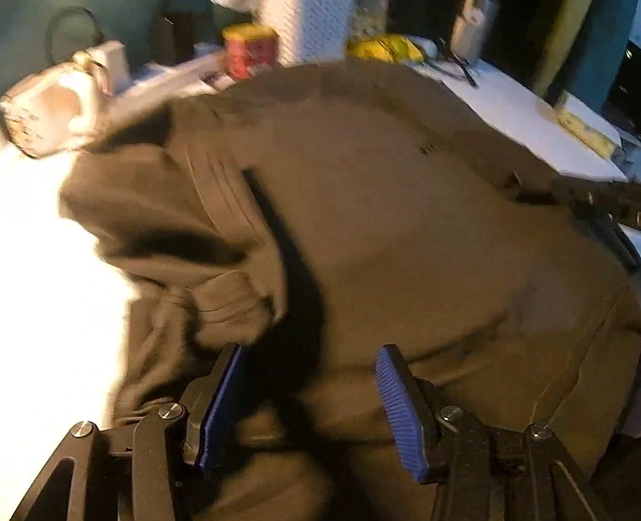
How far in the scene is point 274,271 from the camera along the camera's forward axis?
16.0cm

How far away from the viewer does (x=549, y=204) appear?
251mm

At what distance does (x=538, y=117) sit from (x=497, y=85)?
0.325 ft

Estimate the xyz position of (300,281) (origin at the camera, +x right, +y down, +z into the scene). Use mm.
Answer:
(-11, 12, 176)

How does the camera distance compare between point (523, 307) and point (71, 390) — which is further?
point (523, 307)

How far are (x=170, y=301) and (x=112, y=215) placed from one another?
61 mm

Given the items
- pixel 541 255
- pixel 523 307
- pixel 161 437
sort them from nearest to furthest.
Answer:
pixel 161 437
pixel 523 307
pixel 541 255

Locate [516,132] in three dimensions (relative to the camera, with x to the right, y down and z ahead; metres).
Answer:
(0.259, -0.171, 0.332)

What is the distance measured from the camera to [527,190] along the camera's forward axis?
0.235m

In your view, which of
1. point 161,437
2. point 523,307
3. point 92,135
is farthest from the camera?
point 92,135

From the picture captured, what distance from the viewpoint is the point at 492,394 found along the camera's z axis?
0.147 meters

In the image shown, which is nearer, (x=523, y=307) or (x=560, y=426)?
(x=560, y=426)

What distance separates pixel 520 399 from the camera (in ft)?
0.479

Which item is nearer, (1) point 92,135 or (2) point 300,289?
(2) point 300,289

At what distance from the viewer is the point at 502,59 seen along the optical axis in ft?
2.356

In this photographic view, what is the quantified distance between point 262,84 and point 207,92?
0.058m

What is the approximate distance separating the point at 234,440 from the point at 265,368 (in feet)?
0.128

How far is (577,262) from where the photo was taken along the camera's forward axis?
8.43 inches

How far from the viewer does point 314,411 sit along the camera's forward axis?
0.134m

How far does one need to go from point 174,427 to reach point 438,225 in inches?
8.01

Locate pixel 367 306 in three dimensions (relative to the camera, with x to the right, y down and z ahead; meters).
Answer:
(0.026, 0.025, 0.172)

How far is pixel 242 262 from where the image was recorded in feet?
0.569

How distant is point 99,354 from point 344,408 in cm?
13.6
